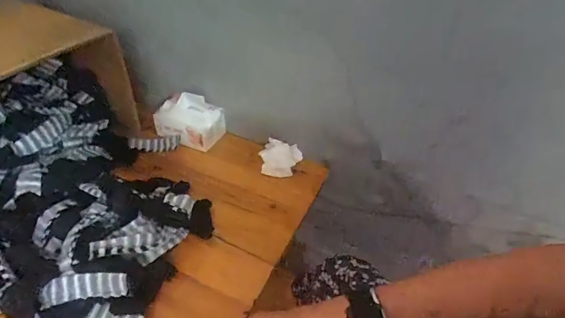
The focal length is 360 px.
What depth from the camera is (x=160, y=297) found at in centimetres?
54.3

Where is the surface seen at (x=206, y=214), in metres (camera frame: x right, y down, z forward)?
(-0.136, 0.099, 0.648)

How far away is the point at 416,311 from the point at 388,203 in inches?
16.88

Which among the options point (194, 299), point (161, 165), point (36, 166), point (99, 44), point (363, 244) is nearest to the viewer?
point (194, 299)

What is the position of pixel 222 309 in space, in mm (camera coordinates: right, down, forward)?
(-88, 223, 541)

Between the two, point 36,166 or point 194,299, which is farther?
point 36,166

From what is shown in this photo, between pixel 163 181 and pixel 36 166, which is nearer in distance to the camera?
pixel 36 166

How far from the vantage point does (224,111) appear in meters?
0.799

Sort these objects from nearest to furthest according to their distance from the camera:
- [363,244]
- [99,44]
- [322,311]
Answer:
[322,311]
[99,44]
[363,244]

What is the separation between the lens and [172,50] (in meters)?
0.678

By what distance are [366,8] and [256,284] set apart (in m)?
0.419

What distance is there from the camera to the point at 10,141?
0.615 meters

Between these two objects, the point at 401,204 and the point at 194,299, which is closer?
the point at 194,299

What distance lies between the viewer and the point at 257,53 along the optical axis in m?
0.593

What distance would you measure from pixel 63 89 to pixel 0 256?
13.88 inches

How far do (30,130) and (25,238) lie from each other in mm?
196

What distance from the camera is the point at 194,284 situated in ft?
1.858

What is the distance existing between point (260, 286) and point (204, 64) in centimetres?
40.5

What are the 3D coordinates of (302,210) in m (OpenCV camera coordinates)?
(0.038, 0.096, 0.682)

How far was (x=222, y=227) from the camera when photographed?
642 mm

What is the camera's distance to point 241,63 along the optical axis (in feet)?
2.083

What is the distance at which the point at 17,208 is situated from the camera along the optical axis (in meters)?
0.572

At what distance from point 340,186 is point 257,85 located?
293 millimetres
